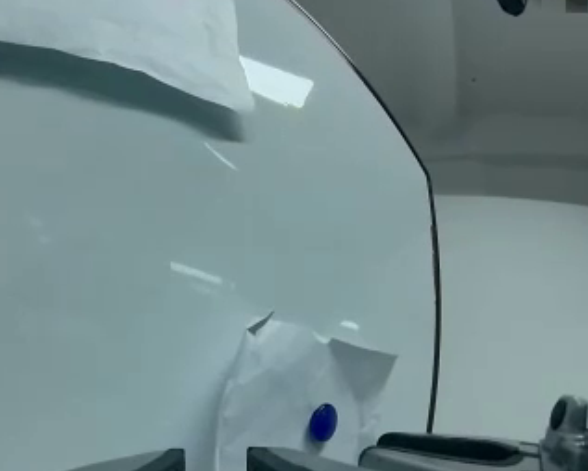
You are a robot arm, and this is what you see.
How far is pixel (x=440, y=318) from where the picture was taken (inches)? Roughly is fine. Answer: ~19 inches
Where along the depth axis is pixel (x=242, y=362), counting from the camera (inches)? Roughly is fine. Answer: ~6 inches
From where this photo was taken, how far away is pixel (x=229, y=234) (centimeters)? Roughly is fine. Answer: ~17 centimeters
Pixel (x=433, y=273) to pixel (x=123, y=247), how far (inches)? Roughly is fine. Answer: ~20 inches
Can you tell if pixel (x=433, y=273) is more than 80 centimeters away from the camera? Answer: no
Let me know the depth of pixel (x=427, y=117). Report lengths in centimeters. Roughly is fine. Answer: ~222 centimeters
